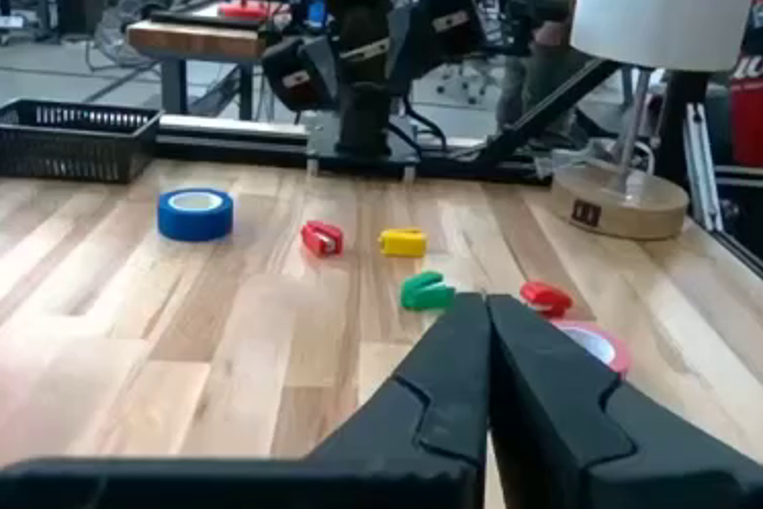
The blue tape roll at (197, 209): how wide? 2.4in.
